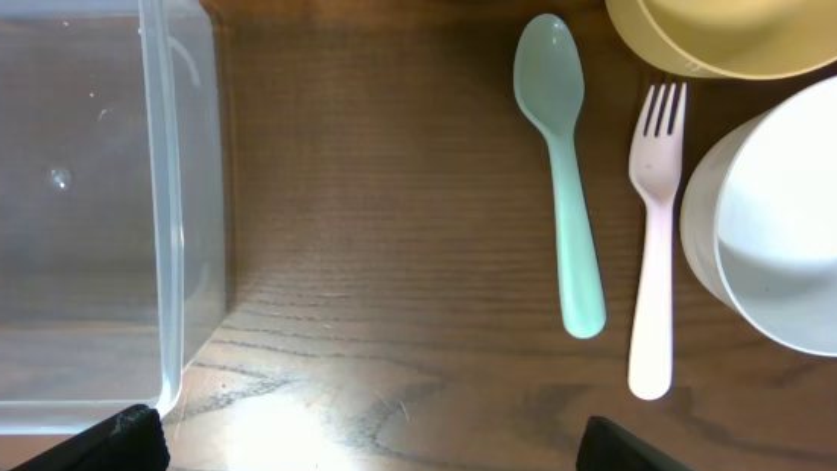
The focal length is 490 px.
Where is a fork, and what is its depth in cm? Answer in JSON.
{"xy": [658, 137], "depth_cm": 24.2}
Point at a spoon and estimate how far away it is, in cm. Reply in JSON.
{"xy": [549, 82], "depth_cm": 23.6}
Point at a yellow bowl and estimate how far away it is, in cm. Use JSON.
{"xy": [701, 38], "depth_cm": 23.6}
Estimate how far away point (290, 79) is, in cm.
24.7
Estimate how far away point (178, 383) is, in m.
0.272
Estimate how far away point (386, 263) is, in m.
0.260
